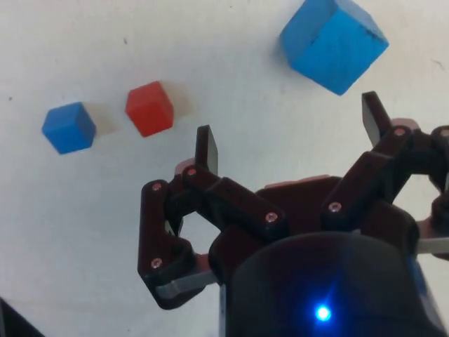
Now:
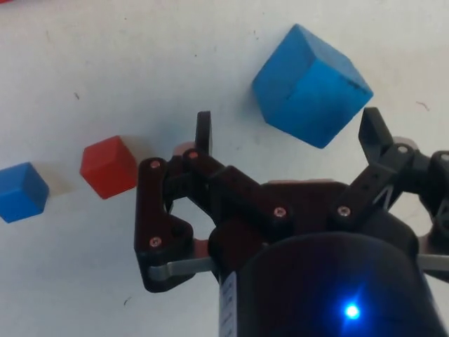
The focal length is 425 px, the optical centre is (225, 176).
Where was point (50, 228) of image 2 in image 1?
[95, 164]
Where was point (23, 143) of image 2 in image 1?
[77, 84]
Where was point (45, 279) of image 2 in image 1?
[89, 212]
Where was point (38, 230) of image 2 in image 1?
[85, 166]
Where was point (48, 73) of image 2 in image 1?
[101, 20]
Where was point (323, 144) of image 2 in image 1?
[342, 92]
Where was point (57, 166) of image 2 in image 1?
[104, 106]
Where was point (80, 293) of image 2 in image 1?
[118, 228]
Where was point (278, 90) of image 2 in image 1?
[303, 38]
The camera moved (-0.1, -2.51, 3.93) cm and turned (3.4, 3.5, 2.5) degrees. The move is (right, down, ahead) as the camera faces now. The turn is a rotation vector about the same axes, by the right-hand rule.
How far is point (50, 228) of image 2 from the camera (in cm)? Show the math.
In image 1: (95, 164)
Lens distortion: small
With the camera's turn undone = (95, 164) rotated by (-3.4, -3.5, -2.5) degrees = (66, 196)
Disparity in y = 196 − 228 = -32 px
Pixels from centre = 196 − 176 = 20 px
Depth = (focal length × move down − pixels from centre × move ahead) / disparity = (425 × (-2.51) − 20 × 3.93) / (-32) = (-1066.75 − 78.6) / (-32) = -1145.35 / (-32) = 35.8 cm
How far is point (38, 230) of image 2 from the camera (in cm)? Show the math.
In image 1: (85, 166)
Lens distortion: small
With the camera's turn undone = (85, 166) rotated by (-3.4, -3.5, -2.5) degrees = (56, 198)
Disparity in y = 198 − 230 = -32 px
Pixels from centre = 198 − 176 = 22 px
Depth = (focal length × move down − pixels from centre × move ahead) / disparity = (425 × (-2.51) − 22 × 3.93) / (-32) = (-1066.75 − 86.46) / (-32) = -1153.21 / (-32) = 36.0 cm
